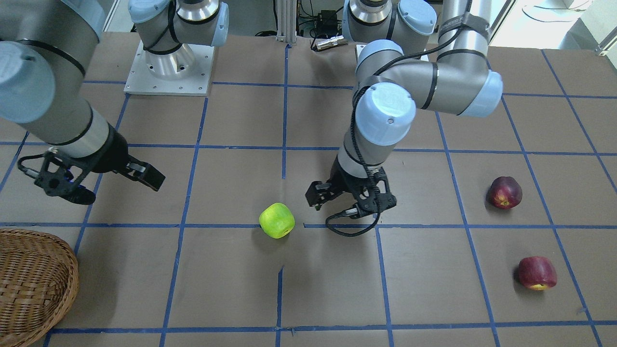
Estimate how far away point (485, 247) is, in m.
0.853
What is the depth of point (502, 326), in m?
0.760
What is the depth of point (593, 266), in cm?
83.7
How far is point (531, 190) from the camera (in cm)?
94.1
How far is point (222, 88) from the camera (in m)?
1.070
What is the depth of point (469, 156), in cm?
98.6
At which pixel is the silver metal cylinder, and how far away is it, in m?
(333, 41), 1.186 m
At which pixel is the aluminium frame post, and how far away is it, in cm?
(286, 14), 109.9 cm
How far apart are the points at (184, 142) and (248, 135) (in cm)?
18.0
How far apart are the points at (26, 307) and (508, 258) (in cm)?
110.9
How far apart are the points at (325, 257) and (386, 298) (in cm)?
16.8
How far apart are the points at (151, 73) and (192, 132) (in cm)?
26.3
